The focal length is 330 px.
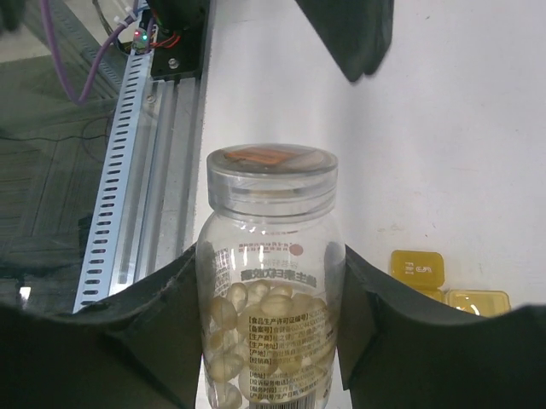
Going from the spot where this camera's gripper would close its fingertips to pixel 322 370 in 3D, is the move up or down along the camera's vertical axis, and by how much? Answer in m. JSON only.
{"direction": "down", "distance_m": 0.036}

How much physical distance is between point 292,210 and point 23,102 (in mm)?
1469

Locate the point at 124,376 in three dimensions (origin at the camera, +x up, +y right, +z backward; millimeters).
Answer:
(-32, -28, -62)

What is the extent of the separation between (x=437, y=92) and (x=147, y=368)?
380 millimetres

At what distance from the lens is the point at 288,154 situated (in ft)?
0.326

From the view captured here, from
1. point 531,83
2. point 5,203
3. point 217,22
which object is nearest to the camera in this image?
point 531,83

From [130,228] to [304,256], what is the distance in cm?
32.0

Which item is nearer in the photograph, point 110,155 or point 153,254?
point 153,254

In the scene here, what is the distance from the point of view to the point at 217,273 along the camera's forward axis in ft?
0.316

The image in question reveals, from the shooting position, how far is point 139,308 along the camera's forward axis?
0.244 feet

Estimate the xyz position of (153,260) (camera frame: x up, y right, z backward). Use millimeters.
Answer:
(-56, -126, -346)

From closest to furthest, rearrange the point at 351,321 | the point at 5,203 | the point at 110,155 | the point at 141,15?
1. the point at 351,321
2. the point at 110,155
3. the point at 141,15
4. the point at 5,203

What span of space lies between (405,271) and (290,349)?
0.664 ft

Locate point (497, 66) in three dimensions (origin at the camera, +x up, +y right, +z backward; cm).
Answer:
(14.9, 23.8, -35.0)

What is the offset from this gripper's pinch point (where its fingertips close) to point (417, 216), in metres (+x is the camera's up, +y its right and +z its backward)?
(0.009, 0.135, -0.160)

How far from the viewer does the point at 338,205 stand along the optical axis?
1.073 ft

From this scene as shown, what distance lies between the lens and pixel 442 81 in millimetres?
356

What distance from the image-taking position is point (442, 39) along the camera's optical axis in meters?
0.376

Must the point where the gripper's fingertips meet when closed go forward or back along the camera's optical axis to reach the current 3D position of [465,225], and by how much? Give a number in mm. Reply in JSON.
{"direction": "forward", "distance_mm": 149}

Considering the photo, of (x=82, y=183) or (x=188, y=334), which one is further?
(x=82, y=183)

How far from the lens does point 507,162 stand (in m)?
0.312

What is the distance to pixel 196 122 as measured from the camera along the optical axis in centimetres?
40.0

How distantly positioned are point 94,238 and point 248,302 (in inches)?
13.32

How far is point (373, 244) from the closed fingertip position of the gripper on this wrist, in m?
0.184

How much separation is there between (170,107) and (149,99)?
0.036 m

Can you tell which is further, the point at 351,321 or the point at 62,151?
the point at 62,151

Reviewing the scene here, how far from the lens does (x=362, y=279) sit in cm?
9.6
